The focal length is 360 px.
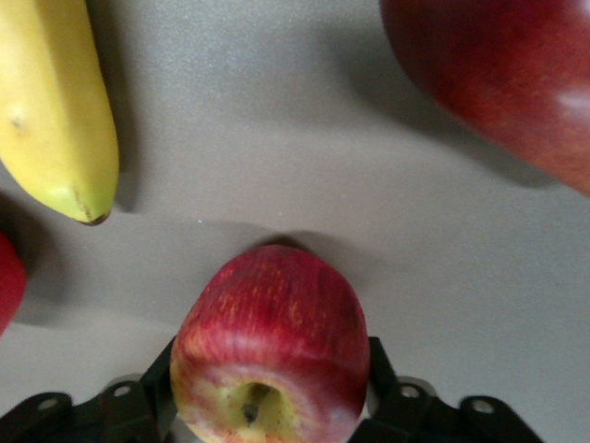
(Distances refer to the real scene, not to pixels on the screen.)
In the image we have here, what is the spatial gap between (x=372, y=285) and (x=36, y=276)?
16.8 cm

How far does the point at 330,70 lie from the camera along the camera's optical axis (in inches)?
5.12

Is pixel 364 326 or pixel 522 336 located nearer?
pixel 364 326

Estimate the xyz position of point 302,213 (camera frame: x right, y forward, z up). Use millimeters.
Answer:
(3, 154, 3)

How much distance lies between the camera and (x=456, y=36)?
81 millimetres

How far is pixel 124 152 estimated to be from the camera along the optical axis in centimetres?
15.2

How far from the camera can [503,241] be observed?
5.82 inches

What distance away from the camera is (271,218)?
15.6 cm

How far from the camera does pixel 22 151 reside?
0.389 feet

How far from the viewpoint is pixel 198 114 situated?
14.2cm

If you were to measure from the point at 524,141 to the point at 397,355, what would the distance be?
0.403 feet

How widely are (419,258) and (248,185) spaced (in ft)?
0.26

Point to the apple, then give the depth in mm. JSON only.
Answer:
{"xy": [269, 344], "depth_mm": 108}

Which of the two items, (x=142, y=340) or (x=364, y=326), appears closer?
(x=364, y=326)

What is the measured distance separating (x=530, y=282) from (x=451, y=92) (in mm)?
106

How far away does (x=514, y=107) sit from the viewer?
0.08m

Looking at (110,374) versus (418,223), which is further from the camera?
(110,374)

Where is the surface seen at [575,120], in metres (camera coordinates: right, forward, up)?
(0.064, 0.081, 0.023)
